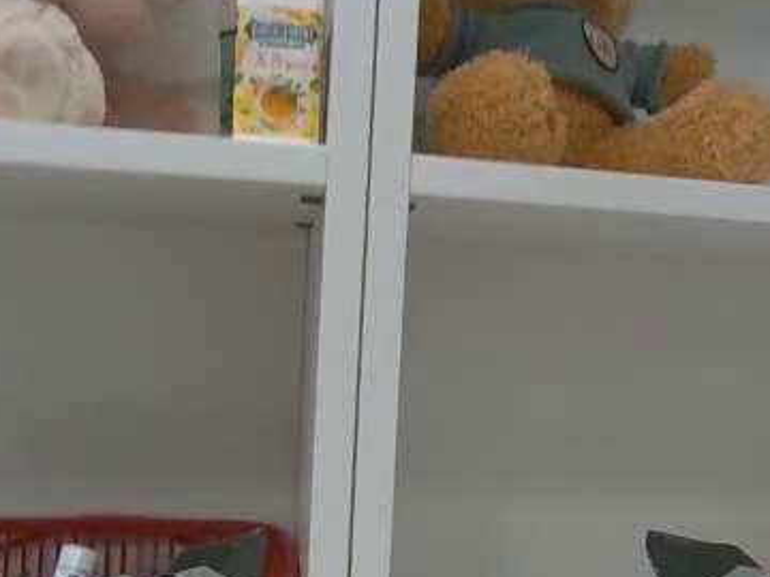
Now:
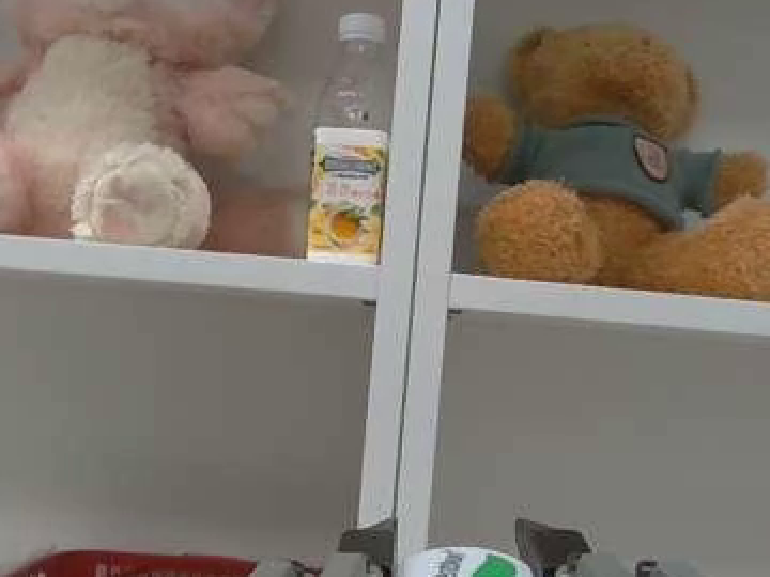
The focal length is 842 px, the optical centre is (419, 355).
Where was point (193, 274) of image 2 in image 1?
[97, 158]
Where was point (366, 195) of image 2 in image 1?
[303, 68]
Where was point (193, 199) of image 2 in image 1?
[87, 74]
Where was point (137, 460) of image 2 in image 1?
[19, 410]
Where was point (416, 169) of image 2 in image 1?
[367, 33]
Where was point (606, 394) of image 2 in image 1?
[545, 313]
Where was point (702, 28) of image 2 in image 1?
out of view
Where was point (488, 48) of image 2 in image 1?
out of view
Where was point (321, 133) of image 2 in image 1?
out of view
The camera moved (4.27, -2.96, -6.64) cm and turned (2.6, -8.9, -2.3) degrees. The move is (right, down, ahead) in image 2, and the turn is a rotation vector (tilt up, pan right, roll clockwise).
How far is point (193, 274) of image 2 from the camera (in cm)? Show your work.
Match in image 1: (97, 158)
Lens distortion: small
Without the rotation = (97, 158) rotated by (-2.6, 8.9, 2.3) degrees = (249, 196)
Disparity in y = 196 − 274 = -78 px
Pixels from centre = 196 − 355 = -159 px
Depth = (focal length × move down − pixels from centre × move ahead) / disparity = (842 × (-2.96) − (-159) × (-6.64)) / (-78) = (-2492.32 − 1055.76) / (-78) = -3548.08 / (-78) = 45.5 cm
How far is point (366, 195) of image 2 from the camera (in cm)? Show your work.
Match in image 1: (303, 68)
Lens distortion: small
Without the rotation = (303, 68) rotated by (-2.6, 8.9, 2.3) degrees = (446, 110)
Disparity in y = 110 − 195 = -85 px
Pixels from centre = 110 − 355 = -245 px
Depth = (focal length × move down − pixels from centre × move ahead) / disparity = (842 × (-2.96) − (-245) × (-6.64)) / (-85) = (-2492.32 − 1626.8) / (-85) = -4119.12 / (-85) = 48.5 cm
